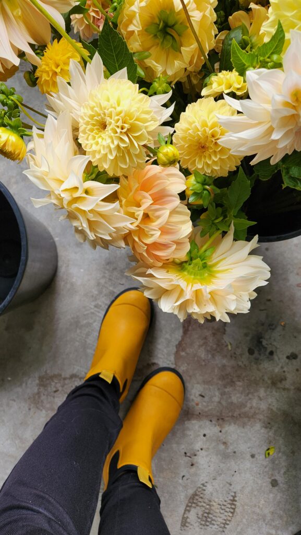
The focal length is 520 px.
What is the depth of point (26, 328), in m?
1.154
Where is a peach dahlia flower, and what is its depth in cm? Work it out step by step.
Position in the image: (156, 213)
Opposite edges: (148, 164), (164, 262)
Apparent size = √((164 − 148)² + (262 − 164)²) = 99 px
Physical size ≈ 9.5 cm
Depth = focal length × physical size ÷ apparent size = 520 × 9.5 ÷ 99 = 49.9 cm
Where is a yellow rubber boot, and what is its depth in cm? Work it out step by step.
Position in the image: (147, 423)
Opposite edges: (106, 488), (173, 369)
Apparent size = √((173 − 106)² + (488 − 369)²) = 137 px
Physical size ≈ 28.9 cm
Depth = focal length × physical size ÷ apparent size = 520 × 28.9 ÷ 137 = 109.7 cm
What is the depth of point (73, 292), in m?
1.139
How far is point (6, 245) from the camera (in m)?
1.061
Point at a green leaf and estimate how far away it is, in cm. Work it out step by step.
Position in the image: (116, 52)
Opposite edges: (103, 26), (133, 83)
Apparent size = √((133 − 103)² + (83 − 26)²) = 64 px
Physical size ≈ 6.1 cm
Depth = focal length × physical size ÷ apparent size = 520 × 6.1 ÷ 64 = 49.6 cm
